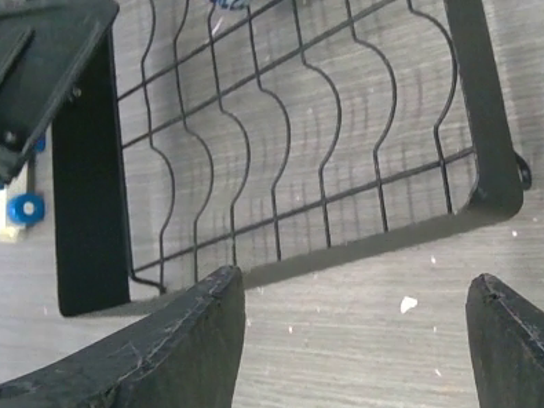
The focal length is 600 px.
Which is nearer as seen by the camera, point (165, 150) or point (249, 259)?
point (249, 259)

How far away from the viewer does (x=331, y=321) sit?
0.34m

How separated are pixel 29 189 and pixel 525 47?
46.0cm

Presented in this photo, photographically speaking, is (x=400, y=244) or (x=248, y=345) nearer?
(x=400, y=244)

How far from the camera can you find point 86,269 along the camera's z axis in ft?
1.35

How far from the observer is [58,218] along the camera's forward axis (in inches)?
16.05

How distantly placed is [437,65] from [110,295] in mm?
262

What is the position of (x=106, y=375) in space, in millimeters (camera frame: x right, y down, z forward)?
(-22, 23, 85)

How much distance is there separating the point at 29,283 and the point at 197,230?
0.764 ft

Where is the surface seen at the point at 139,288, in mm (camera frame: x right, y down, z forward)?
(-94, 62, 453)

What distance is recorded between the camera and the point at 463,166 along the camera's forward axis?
28.6 cm

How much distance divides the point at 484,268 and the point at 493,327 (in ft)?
0.56

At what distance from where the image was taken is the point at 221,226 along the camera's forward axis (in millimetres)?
405

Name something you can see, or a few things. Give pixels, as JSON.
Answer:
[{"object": "dish rack", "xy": [451, 55]}]

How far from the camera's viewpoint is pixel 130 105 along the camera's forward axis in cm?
48.8

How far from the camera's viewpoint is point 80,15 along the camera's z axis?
26.4cm

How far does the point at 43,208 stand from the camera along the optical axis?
22.33 inches

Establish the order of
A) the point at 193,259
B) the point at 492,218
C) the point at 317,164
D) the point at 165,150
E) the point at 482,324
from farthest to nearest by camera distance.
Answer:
the point at 165,150 → the point at 193,259 → the point at 317,164 → the point at 492,218 → the point at 482,324
